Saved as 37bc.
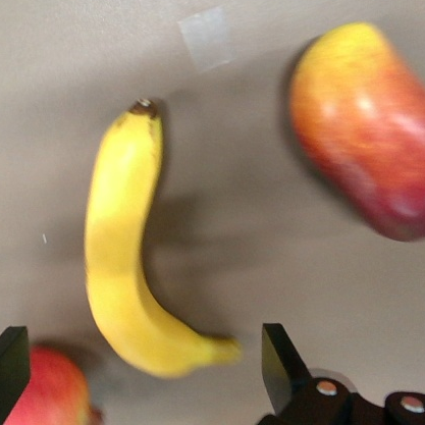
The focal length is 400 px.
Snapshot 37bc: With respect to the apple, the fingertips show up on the right side of the frame.
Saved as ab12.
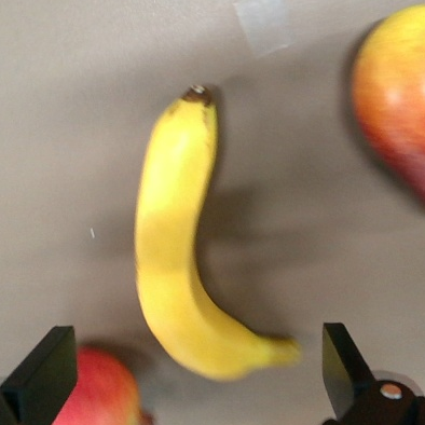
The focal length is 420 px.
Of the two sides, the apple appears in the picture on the left.
